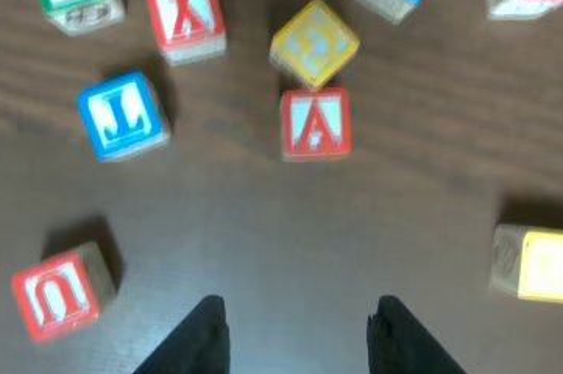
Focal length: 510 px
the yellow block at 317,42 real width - 1.3 inches
